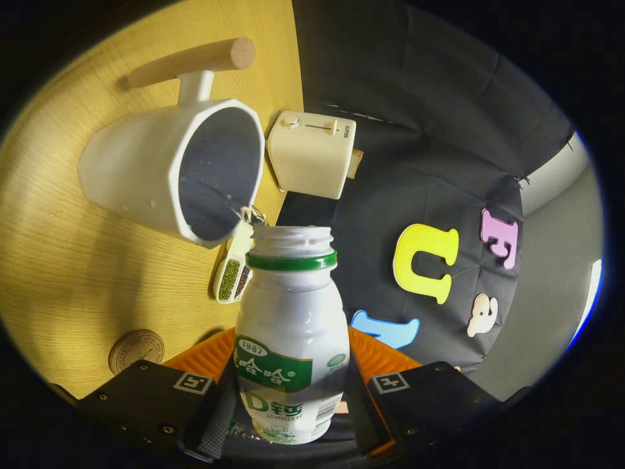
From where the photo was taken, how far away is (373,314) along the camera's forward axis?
0.69 metres

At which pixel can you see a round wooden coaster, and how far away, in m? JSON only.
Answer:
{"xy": [137, 350], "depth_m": 0.148}

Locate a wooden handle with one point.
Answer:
(192,61)

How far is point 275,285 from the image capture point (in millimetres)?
85

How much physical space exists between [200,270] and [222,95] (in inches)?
11.87

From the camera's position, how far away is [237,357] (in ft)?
0.28

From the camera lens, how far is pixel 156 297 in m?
0.20

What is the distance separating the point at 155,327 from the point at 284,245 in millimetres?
253

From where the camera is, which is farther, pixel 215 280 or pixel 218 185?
pixel 215 280

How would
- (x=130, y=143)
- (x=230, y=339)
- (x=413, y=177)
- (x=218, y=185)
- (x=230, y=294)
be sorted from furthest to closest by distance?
(x=413, y=177)
(x=230, y=294)
(x=218, y=185)
(x=230, y=339)
(x=130, y=143)

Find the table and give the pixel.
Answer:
(68, 260)

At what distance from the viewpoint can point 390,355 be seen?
0.09m

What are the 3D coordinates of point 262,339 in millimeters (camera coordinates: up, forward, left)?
(-52, 79, 21)

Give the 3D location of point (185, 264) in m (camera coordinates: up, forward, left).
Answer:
(-0.045, 0.252, 0.173)

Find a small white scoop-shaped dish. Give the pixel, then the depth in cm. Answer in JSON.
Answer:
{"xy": [233, 270], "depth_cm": 38.6}

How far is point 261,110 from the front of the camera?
1.101 ft

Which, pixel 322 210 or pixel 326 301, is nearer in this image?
pixel 326 301

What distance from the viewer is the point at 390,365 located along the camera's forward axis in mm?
83

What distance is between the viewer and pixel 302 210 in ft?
2.57

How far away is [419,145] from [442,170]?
0.625 feet

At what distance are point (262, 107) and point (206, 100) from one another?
31.7cm

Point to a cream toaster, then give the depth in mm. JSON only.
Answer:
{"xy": [310, 153], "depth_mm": 405}

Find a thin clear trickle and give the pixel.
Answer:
(245, 210)
